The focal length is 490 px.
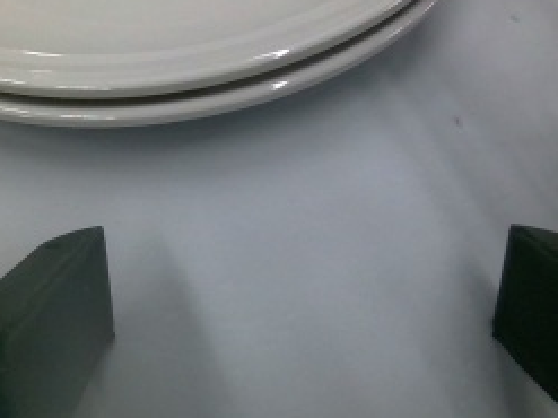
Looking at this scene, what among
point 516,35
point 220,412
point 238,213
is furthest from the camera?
point 516,35

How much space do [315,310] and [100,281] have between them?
45 mm

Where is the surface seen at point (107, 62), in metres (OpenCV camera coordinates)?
(-0.036, -0.031, 0.102)

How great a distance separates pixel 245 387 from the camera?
9.6 cm

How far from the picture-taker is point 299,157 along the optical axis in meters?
0.123

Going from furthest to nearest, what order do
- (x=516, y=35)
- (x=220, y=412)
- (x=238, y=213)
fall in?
1. (x=516, y=35)
2. (x=238, y=213)
3. (x=220, y=412)

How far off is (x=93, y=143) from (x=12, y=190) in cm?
2.3

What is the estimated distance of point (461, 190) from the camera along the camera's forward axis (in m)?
0.119

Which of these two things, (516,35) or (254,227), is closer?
(254,227)

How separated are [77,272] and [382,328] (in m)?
0.061

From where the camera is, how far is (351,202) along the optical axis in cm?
11.7

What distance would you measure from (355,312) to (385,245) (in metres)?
0.018

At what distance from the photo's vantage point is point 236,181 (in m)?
0.120

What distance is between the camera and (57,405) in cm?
6.8

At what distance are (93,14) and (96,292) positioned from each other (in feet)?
0.312

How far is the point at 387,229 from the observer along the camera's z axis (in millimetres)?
114

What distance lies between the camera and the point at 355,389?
0.096m

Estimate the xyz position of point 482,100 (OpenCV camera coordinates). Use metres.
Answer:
(0.054, -0.029, 0.133)

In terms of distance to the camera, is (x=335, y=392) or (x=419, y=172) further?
(x=419, y=172)

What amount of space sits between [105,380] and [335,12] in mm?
92

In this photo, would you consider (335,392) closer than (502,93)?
Yes

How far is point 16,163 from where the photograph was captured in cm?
12.2

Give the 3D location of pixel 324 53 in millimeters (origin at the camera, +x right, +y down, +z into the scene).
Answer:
(10, -35, 111)
